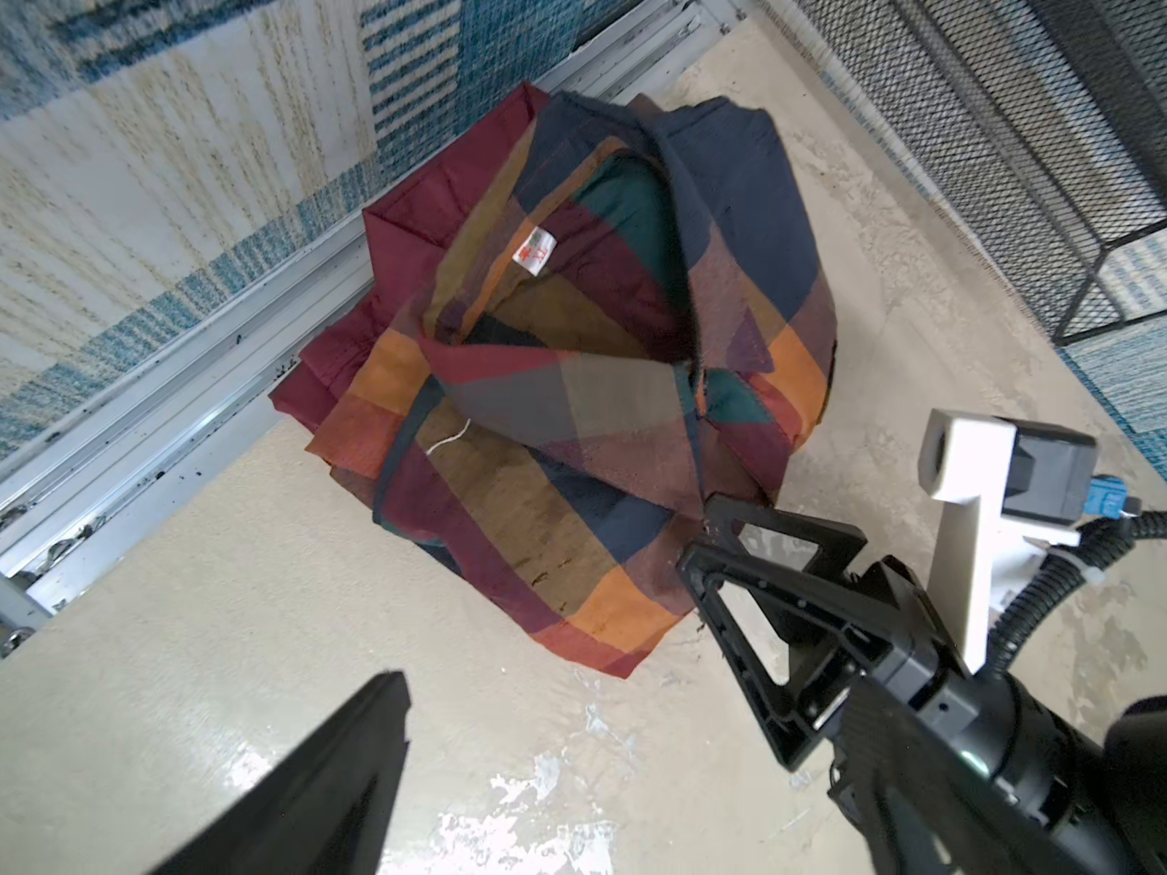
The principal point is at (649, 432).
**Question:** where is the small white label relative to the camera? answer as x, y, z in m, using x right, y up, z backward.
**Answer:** (-0.042, 0.079, -0.239)

